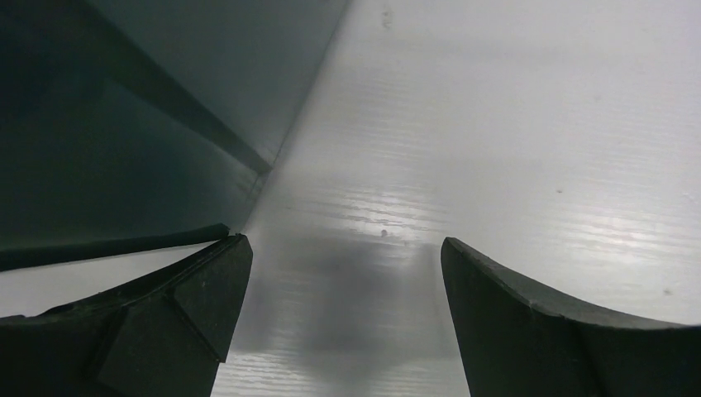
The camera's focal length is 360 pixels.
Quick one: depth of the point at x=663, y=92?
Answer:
around 18.6 cm
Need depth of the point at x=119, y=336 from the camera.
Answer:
around 6.9 cm
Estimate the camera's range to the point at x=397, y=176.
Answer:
around 17.9 cm
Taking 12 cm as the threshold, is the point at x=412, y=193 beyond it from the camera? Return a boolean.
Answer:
true
